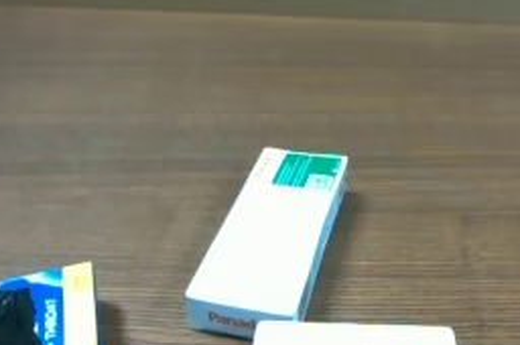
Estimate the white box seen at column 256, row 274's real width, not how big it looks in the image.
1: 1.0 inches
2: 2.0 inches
2
